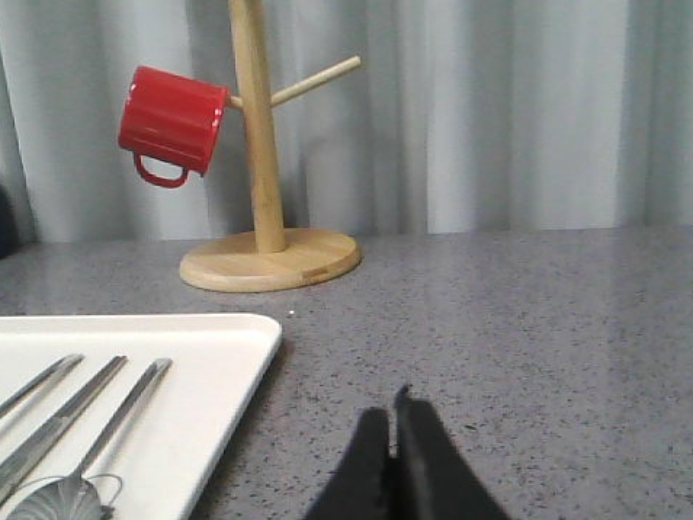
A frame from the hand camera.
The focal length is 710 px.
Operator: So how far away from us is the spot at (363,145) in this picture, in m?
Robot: 0.67
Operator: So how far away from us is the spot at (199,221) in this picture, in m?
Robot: 0.71
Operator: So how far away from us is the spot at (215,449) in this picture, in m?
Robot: 0.31
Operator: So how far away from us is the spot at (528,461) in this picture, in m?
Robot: 0.31
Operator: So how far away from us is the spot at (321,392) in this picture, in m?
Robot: 0.39
